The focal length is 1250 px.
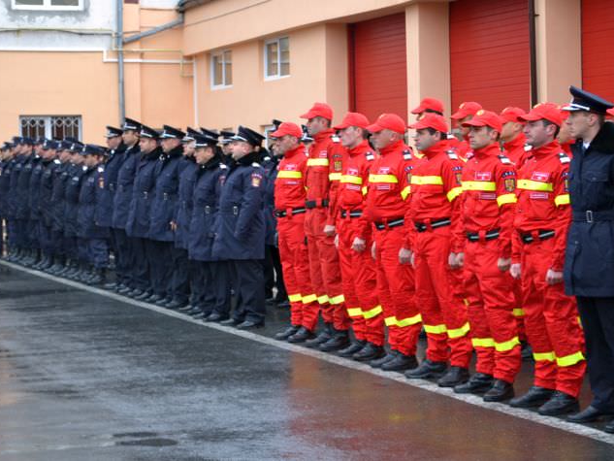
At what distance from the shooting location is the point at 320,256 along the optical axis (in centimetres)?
1207

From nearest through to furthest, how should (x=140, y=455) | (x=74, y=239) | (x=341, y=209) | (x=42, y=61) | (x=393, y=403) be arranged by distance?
(x=140, y=455), (x=393, y=403), (x=341, y=209), (x=74, y=239), (x=42, y=61)

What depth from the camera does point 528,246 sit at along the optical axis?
29.0 ft

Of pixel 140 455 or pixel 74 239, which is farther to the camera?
pixel 74 239

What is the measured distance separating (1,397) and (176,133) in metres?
6.56

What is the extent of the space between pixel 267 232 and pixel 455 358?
19.7 feet

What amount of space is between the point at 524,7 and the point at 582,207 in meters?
12.1

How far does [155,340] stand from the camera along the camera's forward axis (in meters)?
12.7

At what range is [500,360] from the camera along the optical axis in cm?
924

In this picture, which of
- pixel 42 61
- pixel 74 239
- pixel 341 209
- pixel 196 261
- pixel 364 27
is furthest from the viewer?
pixel 42 61

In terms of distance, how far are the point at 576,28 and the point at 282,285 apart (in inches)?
249

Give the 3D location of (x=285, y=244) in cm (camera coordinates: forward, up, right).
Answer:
(1272, -14, -22)

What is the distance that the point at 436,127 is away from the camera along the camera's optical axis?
10.2 metres

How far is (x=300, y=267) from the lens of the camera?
1250cm

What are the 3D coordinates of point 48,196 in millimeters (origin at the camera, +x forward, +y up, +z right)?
(20472, 558, -4236)

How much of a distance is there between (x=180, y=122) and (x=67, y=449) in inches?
1071

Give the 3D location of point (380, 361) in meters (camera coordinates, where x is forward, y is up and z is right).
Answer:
(10.79, -1.13, 0.63)

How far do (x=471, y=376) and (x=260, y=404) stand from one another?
6.18ft

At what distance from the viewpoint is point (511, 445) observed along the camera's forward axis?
7685 millimetres

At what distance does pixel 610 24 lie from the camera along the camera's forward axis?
18139 mm

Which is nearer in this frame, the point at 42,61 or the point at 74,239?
the point at 74,239

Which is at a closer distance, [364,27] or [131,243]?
[131,243]

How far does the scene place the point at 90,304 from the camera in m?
15.9
